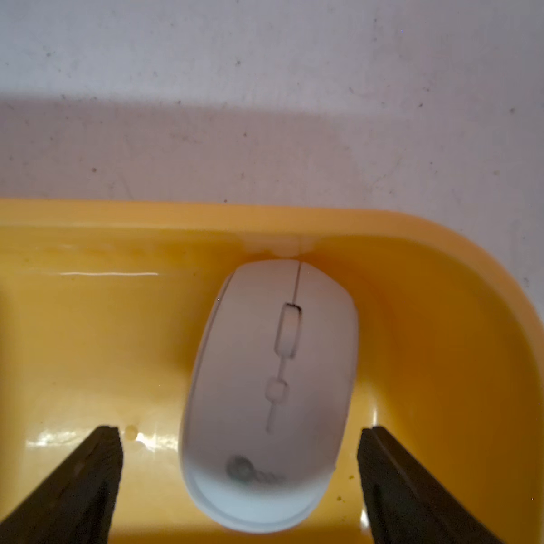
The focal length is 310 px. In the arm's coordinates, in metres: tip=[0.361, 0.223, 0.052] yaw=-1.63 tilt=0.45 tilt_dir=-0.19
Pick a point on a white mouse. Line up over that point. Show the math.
White mouse: pixel (273, 376)
Going straight down, the gripper lands at: (250, 445)
Error right in the image ≈ 0.006 m
Error up in the image ≈ 0.022 m
Image right, in the arm's axes = (cos(yaw), sin(yaw)) = (cos(-1.63), sin(-1.63)) = (-0.059, -0.998)
Image up, in the arm's axes = (-sin(yaw), cos(yaw)) = (0.998, -0.059)
Move = error right · image right + error up · image up = 0.006 · (-0.059, -0.998) + 0.022 · (0.998, -0.059) = (0.022, -0.007) m
Goal = tip + move = (0.361, 0.223) + (0.022, -0.007) = (0.383, 0.216) m
Distance to move = √(0.022² + (-0.007)²) = 0.023 m
Lined up before moving (within 0.02 m)? 0.023 ≥ 0.02, so no
